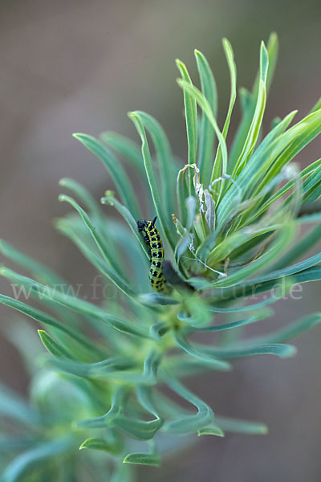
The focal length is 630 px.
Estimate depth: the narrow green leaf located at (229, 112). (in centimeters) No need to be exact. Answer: 10
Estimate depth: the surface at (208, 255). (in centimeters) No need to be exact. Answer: 10
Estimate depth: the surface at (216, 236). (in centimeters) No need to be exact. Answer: 10
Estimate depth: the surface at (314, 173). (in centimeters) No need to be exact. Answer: 10
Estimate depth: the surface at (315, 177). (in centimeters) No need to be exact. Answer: 10
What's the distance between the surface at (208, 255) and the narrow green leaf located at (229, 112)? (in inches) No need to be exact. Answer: 1
